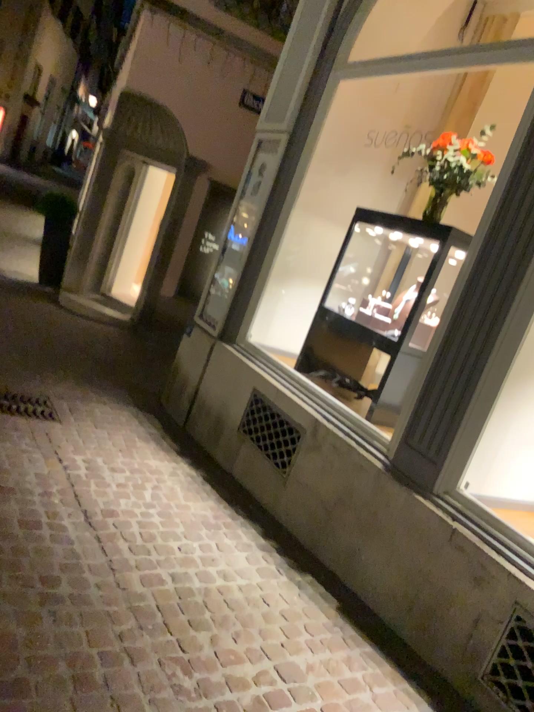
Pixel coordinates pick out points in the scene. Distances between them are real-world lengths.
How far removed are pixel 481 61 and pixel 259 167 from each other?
77.0 inches

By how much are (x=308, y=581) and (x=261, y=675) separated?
29.6 inches

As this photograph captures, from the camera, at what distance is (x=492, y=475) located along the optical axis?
271cm

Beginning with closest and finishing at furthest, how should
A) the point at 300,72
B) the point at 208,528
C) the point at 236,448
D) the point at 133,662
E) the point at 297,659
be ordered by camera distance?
the point at 133,662, the point at 297,659, the point at 208,528, the point at 236,448, the point at 300,72

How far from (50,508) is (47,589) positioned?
0.63m

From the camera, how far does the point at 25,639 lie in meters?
1.88

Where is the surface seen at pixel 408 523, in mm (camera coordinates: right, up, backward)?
(633, -775, -2646)

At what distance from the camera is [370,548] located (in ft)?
9.18

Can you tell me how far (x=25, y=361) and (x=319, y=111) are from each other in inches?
119

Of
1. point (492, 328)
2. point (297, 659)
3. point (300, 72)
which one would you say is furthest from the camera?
point (300, 72)

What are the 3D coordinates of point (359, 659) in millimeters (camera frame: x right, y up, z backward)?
(353, -1184, -2271)

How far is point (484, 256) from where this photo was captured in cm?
271

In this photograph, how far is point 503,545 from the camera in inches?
91.9

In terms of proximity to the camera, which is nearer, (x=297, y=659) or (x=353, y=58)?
(x=297, y=659)

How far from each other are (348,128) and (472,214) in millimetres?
1264

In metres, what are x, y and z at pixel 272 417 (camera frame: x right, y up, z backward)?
(0.04, -0.43, -3.73)

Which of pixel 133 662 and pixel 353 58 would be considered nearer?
pixel 133 662

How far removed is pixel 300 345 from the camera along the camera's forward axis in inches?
172

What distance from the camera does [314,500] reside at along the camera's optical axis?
126 inches

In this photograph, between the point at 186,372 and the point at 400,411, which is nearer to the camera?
the point at 400,411

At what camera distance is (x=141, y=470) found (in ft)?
11.7

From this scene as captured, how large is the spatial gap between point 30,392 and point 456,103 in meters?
3.72

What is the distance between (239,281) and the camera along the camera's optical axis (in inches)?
177
